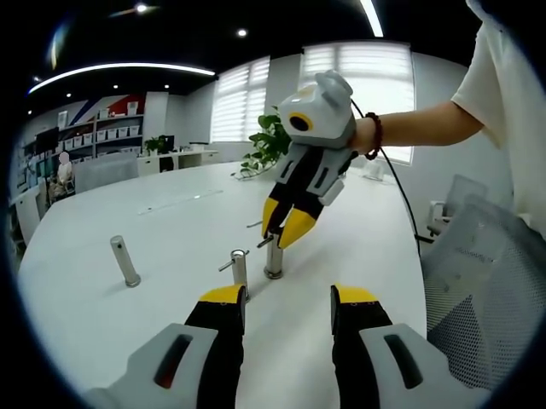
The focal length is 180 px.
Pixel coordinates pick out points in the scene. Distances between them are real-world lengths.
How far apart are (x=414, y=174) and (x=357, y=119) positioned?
226.5 centimetres

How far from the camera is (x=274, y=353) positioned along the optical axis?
0.391ft

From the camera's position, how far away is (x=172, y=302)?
15.0 cm

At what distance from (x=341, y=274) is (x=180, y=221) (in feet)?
1.065

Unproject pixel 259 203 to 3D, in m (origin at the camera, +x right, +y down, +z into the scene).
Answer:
(-0.070, -0.013, 0.488)

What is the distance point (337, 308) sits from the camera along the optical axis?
8.1 cm

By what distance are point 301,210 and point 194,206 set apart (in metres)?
0.342

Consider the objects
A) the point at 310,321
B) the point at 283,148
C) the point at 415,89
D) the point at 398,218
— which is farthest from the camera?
the point at 415,89

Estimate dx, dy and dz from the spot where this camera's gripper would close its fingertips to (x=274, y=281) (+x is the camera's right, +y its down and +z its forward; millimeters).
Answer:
(-18, 33, 96)

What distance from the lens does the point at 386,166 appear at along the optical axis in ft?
6.676

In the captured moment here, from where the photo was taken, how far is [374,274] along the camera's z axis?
0.751 ft

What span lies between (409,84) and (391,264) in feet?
8.555

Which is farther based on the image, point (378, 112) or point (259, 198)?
point (378, 112)

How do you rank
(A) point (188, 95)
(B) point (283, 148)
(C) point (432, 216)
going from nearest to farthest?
(B) point (283, 148) < (C) point (432, 216) < (A) point (188, 95)

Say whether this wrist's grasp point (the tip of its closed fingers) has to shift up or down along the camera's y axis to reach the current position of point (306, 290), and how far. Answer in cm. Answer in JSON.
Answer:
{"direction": "down", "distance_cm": 4.1}

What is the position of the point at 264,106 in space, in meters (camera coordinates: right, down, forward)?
(-0.369, -1.793, 2.834)

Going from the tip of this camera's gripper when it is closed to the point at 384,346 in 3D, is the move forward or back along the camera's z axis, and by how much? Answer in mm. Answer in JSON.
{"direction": "back", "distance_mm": 71}

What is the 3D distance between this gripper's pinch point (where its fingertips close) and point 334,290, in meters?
0.031

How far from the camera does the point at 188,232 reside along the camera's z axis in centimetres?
30.1

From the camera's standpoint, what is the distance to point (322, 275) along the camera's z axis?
22.8 centimetres

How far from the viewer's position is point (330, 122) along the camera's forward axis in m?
0.162

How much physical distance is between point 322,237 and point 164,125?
5.711 m

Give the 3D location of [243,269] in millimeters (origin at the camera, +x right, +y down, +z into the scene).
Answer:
(-40, 59, 161)

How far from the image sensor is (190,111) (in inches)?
165.86

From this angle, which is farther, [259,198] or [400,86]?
[400,86]

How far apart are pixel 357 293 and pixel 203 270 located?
197 millimetres

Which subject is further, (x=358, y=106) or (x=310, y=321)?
(x=358, y=106)
